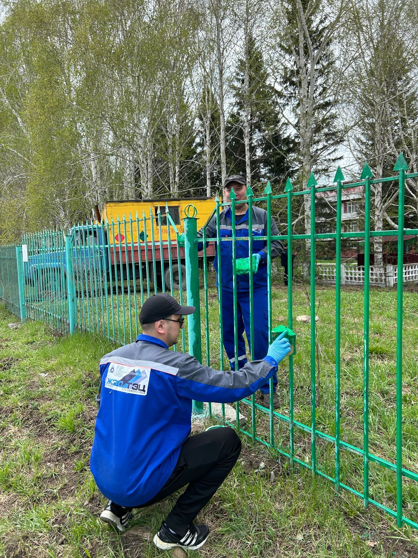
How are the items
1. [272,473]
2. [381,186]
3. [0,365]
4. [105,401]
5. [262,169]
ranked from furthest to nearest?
[262,169] → [381,186] → [0,365] → [272,473] → [105,401]

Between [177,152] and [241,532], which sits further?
[177,152]

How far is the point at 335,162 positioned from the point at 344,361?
16.3 meters

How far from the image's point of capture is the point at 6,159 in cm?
1966

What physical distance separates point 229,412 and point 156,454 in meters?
1.46

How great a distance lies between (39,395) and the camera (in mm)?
3982

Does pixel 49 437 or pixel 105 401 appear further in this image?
pixel 49 437

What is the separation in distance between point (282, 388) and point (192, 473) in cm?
193

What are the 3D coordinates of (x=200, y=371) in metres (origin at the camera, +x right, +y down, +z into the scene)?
(-0.04, 0.46, 1.86)

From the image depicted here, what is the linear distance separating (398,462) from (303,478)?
27.2 inches

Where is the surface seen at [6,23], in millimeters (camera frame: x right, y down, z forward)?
(-10309, -12991, 19062)

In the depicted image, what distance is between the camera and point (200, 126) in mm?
18453

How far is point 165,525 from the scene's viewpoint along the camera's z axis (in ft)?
6.27

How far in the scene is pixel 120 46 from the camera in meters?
13.4

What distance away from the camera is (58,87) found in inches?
584

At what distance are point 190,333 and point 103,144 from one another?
606 inches

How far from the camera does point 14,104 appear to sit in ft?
61.5

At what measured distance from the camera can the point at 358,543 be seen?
1789 mm

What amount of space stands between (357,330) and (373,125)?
12.8 metres

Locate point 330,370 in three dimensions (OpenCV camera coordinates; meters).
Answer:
(1.32, 0.99, 4.04)

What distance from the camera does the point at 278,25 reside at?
1277 cm

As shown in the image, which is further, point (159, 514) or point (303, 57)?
point (303, 57)

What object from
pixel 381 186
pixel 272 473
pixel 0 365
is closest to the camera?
pixel 272 473
